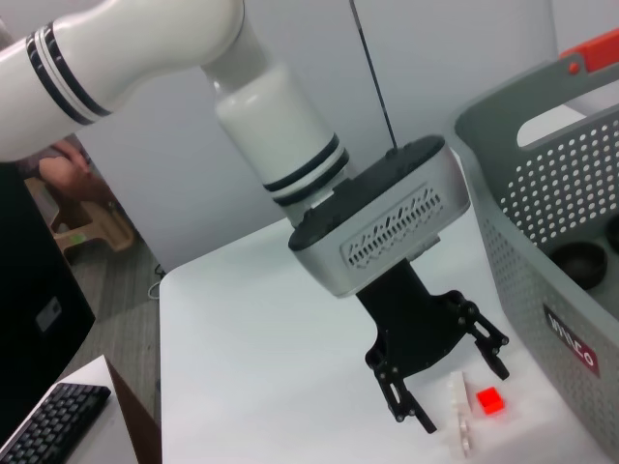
From the camera, how far is pixel (521, 299)? Use meters.
Answer: About 0.430 meters.
The red block at (491, 398) is how far from pixel (604, 326)? Use meters.
Answer: About 0.178 meters.
Distance from camera: which is greater, the red block at (491, 398) or pixel (219, 298)?
Answer: Pixel (219, 298).
Give me the depth of pixel (228, 280). Use meters.
Answer: About 0.725 meters.
How far is pixel (604, 326) from where the picture was taken? Use meters.
Answer: About 0.295 meters.
